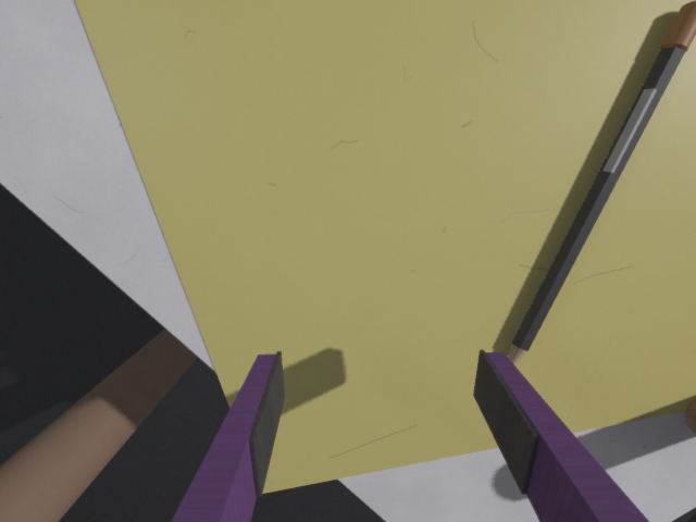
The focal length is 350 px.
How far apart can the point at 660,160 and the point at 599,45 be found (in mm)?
49

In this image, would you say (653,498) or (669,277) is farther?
(653,498)

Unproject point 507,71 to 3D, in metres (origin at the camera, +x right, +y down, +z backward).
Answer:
(0.057, -0.068, -0.124)

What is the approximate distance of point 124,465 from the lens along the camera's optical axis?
1.066 meters

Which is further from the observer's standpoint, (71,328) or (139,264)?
(71,328)

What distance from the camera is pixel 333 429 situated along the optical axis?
0.530 ft

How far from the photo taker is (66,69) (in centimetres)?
12.7

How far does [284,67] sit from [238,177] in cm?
4.3

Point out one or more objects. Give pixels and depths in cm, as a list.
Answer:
- pencil (608, 175): 12.6 cm

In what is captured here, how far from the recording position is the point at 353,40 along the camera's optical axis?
12.3cm

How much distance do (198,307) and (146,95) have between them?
8.3 centimetres

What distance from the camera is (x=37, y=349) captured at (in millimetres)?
973

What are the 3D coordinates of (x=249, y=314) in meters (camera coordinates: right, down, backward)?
(-0.042, 0.023, -0.148)

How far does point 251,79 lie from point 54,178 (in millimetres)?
87

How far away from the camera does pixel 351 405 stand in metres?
0.158

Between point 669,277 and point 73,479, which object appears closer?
point 669,277

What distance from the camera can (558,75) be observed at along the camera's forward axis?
125 mm

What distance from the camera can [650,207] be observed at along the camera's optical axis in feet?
0.444
